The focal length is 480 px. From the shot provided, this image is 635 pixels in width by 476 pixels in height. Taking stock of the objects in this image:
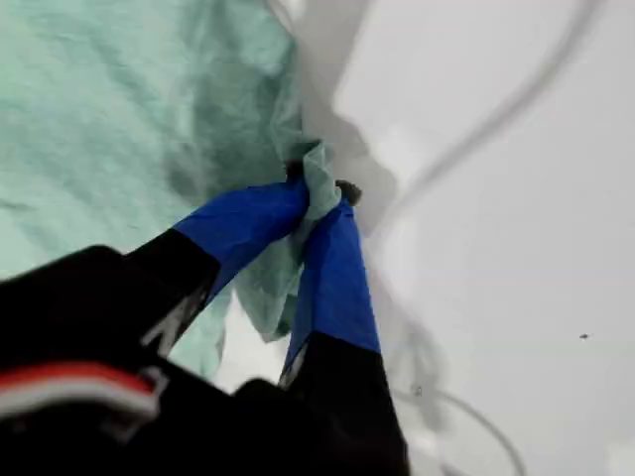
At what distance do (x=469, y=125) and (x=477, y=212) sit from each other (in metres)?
0.03

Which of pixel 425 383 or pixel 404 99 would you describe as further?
pixel 425 383

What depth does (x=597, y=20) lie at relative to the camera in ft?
0.40

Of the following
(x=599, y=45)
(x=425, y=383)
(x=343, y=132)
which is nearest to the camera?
(x=599, y=45)

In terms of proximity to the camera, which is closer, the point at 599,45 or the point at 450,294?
the point at 599,45

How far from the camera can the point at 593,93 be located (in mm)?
131

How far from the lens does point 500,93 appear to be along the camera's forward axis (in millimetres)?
139

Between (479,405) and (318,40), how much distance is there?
0.534 feet

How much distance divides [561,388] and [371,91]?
135mm

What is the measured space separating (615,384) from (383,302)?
0.291 ft

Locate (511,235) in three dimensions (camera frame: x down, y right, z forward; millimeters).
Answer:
(-1, 65, 162)

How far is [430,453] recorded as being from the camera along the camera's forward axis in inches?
9.56

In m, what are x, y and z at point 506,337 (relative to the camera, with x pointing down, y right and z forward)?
(0.038, 0.073, 0.186)

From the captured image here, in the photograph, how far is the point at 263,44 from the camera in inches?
5.98

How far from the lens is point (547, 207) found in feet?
0.50

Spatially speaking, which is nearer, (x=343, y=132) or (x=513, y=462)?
(x=343, y=132)

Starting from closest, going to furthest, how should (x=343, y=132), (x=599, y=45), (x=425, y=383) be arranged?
(x=599, y=45)
(x=343, y=132)
(x=425, y=383)

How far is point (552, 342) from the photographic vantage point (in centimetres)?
17.9

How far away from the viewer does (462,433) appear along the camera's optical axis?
0.23 metres

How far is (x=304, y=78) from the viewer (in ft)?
0.52

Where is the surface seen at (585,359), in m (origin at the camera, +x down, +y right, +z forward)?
(0.044, 0.098, 0.178)

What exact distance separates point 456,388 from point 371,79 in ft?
0.45

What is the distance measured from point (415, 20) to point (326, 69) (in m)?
0.03
